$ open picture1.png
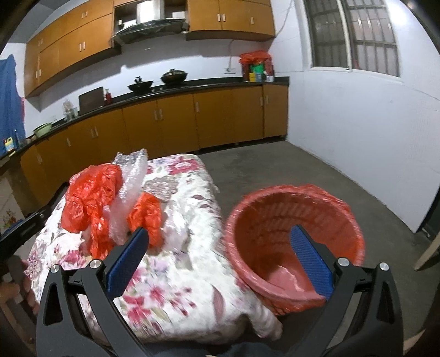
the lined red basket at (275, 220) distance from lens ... 421 mm
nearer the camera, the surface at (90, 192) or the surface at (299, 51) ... the surface at (90, 192)
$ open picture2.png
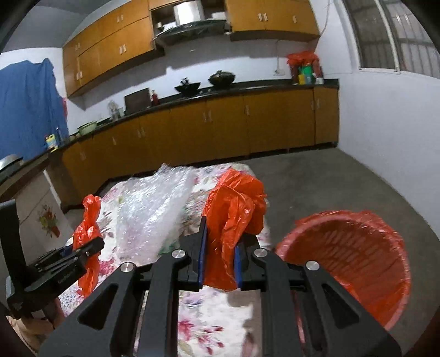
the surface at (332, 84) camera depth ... 1406 mm
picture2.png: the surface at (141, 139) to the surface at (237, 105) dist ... 1108 mm
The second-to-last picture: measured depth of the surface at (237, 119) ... 1832 mm
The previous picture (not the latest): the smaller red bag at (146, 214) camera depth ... 270 mm
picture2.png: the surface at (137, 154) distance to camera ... 1815 mm
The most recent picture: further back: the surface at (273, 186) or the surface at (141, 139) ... the surface at (141, 139)
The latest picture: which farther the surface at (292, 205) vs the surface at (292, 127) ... the surface at (292, 127)
